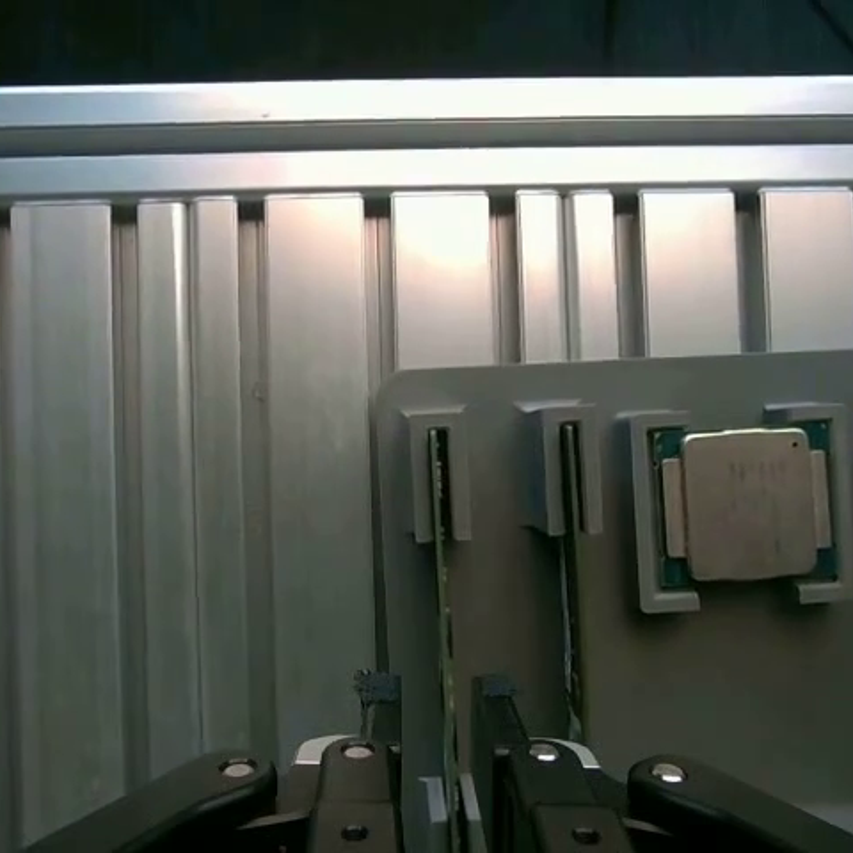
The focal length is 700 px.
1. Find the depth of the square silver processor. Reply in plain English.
The image puts the square silver processor at a depth of 0.200 meters.
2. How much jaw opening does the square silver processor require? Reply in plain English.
To grasp the square silver processor, the gripper must open about 0.038 meters.
